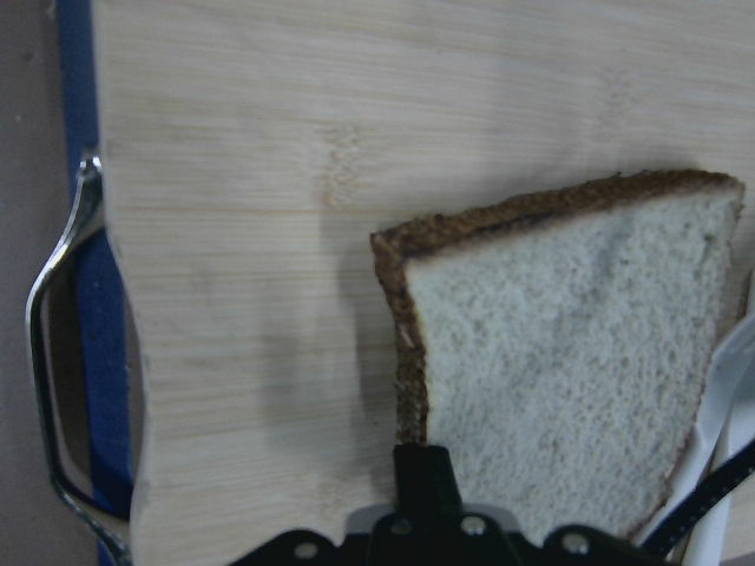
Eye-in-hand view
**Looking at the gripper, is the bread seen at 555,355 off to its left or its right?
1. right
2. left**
1

